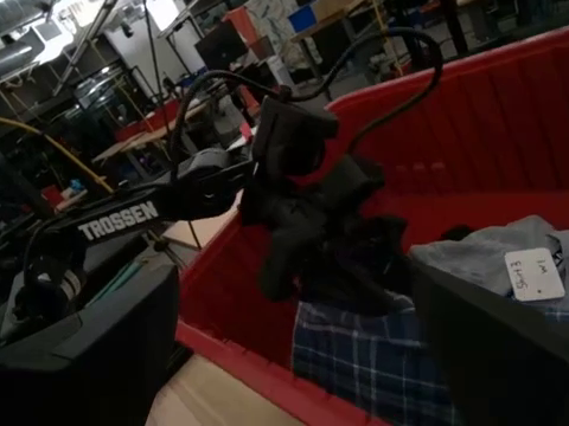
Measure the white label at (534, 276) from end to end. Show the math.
Real span ≈ 4.9 cm
Edges: (527, 249), (541, 300)
Span in the image = √((541 - 527)² + (300 - 249)²) = 53 px
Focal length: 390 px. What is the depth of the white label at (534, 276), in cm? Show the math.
Depth = focal length × real span / span in the image = 390 × 4.9 / 53 = 36.1 cm
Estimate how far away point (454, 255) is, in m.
0.413
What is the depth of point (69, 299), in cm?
46.3
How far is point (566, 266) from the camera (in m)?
0.337
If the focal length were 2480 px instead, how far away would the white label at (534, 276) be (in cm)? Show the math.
Depth = focal length × real span / span in the image = 2480 × 4.9 / 53 = 229.3 cm
